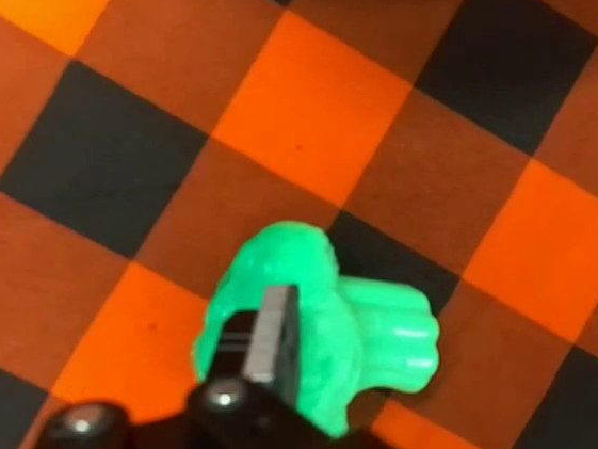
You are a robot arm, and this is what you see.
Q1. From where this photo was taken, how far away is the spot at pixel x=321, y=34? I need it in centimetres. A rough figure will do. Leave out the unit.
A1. 22

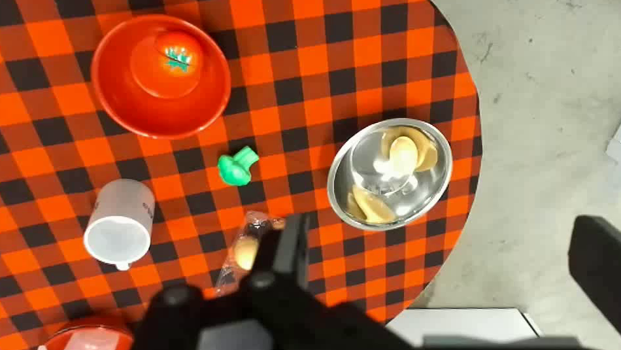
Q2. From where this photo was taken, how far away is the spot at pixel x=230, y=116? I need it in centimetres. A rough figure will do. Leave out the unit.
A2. 71

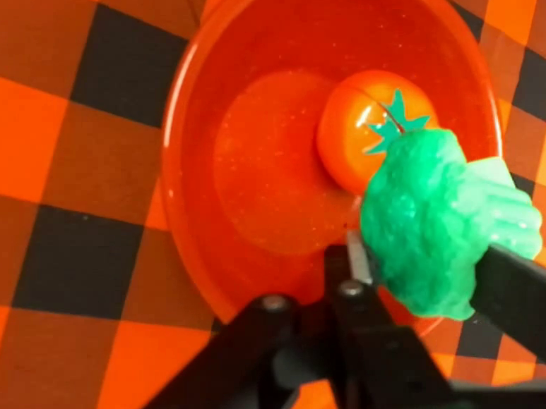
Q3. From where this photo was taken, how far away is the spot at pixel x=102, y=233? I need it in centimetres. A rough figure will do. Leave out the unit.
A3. 22

